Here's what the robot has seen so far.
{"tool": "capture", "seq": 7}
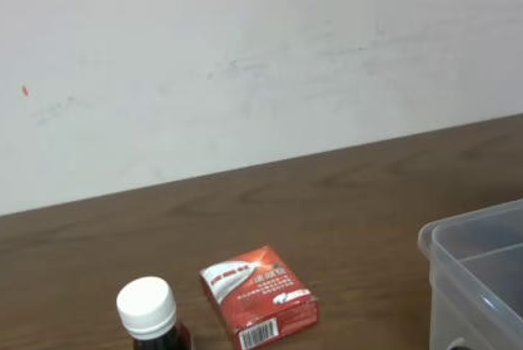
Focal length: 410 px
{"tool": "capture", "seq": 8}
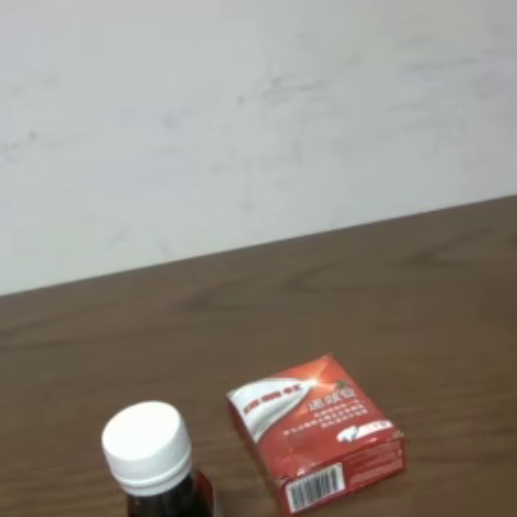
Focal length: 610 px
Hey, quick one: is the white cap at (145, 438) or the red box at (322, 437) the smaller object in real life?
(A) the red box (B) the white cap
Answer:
B
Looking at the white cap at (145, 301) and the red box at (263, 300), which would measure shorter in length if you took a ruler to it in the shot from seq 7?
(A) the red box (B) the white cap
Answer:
B
